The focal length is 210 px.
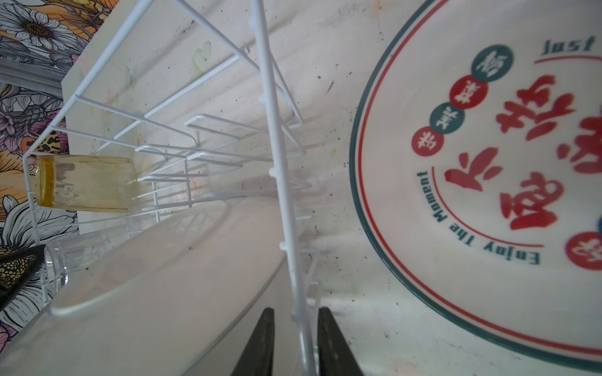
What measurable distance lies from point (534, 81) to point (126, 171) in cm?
44.6

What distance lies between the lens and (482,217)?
12.8 centimetres

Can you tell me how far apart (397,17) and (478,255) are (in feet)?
0.524

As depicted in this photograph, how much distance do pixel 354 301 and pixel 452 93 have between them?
0.527 ft

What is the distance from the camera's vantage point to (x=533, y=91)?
11.4cm

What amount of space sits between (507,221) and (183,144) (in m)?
0.340

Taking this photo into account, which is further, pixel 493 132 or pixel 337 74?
pixel 337 74

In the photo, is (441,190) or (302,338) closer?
(302,338)

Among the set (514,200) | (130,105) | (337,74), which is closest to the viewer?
(514,200)

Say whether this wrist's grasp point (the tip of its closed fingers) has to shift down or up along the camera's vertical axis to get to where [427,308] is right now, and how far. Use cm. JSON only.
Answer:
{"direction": "down", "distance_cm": 2.4}

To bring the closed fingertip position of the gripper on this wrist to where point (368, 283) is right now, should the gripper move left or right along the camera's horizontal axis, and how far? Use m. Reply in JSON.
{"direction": "right", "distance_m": 0.062}

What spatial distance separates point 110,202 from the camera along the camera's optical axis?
0.313 m

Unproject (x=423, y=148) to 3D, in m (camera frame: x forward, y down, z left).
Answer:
(0.142, -0.032, -0.087)

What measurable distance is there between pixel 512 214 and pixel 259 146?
0.203 meters

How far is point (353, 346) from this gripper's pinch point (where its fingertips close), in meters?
0.127

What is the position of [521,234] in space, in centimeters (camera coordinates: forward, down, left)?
(11.9, 1.9, -12.9)

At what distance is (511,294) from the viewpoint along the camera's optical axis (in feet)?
0.394

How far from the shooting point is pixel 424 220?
0.143 metres

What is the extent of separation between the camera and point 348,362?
63 mm

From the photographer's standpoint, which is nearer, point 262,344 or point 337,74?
point 262,344

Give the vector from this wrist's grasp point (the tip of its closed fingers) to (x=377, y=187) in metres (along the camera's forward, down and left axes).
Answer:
(0.055, -0.058, -0.059)

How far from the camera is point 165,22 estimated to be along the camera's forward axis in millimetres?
297

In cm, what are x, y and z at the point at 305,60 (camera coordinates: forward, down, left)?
(19.0, -11.7, -0.9)

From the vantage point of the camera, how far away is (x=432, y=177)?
0.141 metres

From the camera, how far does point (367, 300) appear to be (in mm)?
177

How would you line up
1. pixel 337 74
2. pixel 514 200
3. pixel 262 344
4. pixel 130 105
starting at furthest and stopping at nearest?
pixel 130 105, pixel 337 74, pixel 514 200, pixel 262 344
